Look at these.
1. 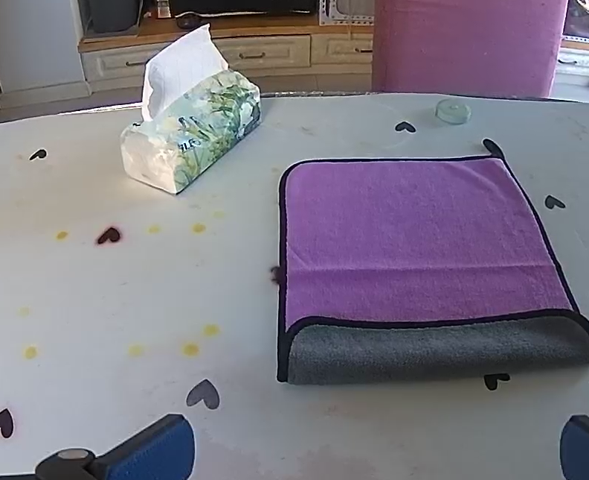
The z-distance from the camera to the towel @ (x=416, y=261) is 54.9 centimetres.
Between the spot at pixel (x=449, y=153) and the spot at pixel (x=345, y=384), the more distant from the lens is the spot at pixel (x=449, y=153).
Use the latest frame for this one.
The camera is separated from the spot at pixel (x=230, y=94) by 66.4 centimetres.
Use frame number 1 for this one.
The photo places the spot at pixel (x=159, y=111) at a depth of 60.7 centimetres.
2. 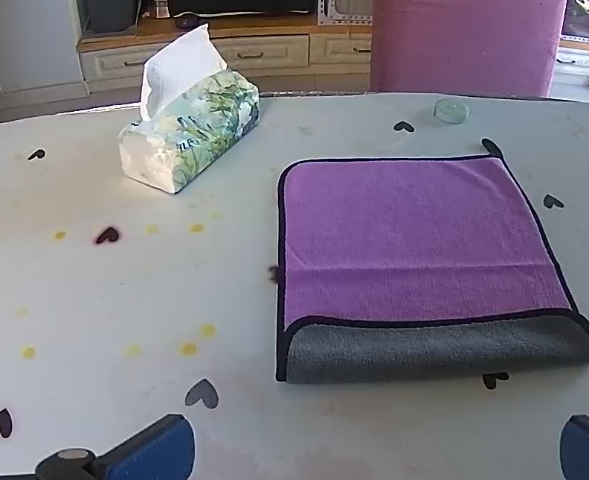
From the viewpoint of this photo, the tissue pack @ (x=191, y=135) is 61.6 centimetres away.
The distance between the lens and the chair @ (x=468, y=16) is 188.1 centimetres.
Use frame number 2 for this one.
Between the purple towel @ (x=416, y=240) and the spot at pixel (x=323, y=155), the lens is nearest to the purple towel @ (x=416, y=240).
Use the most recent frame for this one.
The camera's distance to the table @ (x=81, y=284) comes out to 53.9 centimetres.
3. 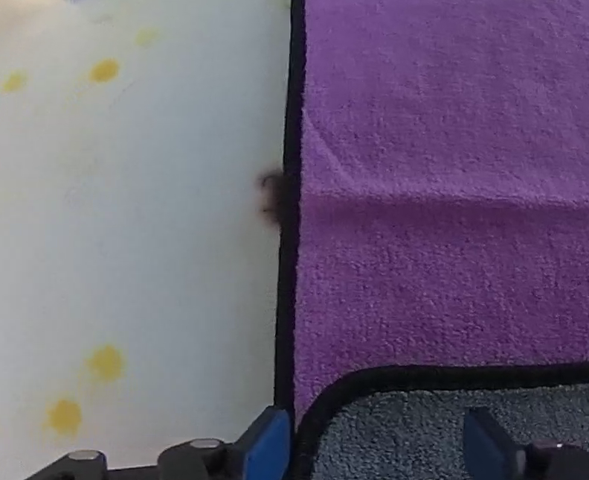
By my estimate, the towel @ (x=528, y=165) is 21.7 centimetres from the camera.
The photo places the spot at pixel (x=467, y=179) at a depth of 21.5 centimetres.
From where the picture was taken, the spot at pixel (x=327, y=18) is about 25.1 centimetres away.
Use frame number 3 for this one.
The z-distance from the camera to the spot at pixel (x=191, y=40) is 25.2 centimetres.
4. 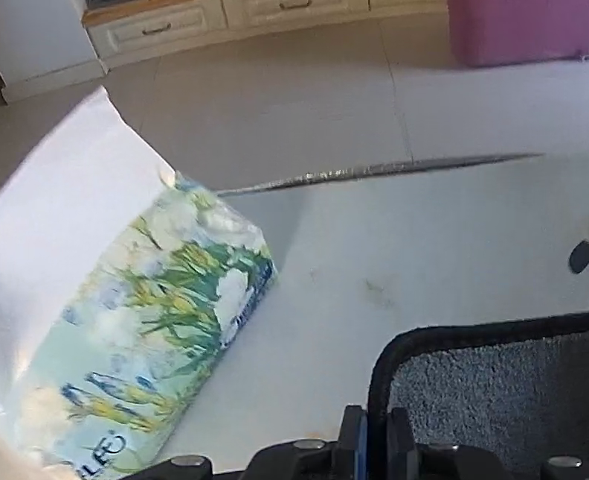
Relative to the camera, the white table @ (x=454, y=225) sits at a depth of 34.3 centimetres.
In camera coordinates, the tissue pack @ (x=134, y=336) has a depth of 25.7 centimetres.
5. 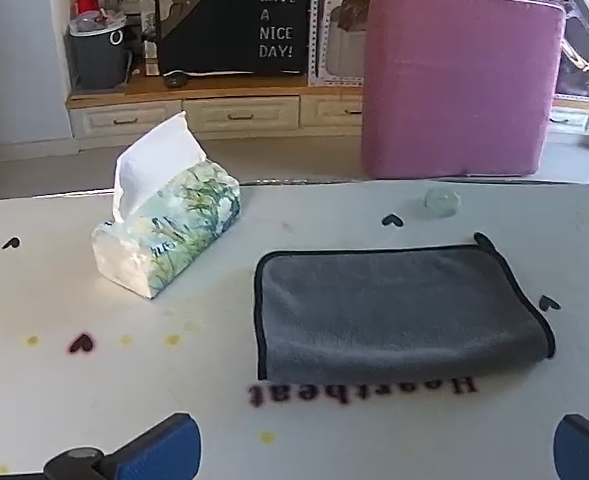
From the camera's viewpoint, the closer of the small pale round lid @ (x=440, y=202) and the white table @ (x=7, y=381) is the white table.
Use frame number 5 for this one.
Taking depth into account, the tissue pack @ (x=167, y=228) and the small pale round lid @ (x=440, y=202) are 36.0 centimetres apart.
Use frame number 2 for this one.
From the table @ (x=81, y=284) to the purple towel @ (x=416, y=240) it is 35.1 centimetres.
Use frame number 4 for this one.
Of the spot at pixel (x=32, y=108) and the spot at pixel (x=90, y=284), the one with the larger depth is the spot at pixel (x=32, y=108).
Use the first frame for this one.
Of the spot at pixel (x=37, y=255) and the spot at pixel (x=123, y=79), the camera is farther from the spot at pixel (x=123, y=79).
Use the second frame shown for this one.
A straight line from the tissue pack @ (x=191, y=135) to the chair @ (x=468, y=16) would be 163.7 centimetres long.
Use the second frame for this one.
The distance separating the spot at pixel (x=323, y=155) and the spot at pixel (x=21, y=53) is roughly 203.7 centimetres.
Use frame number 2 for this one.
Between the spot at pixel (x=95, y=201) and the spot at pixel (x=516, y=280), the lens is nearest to the spot at pixel (x=516, y=280).
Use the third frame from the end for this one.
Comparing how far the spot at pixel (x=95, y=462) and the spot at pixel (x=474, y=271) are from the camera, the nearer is the spot at pixel (x=95, y=462).
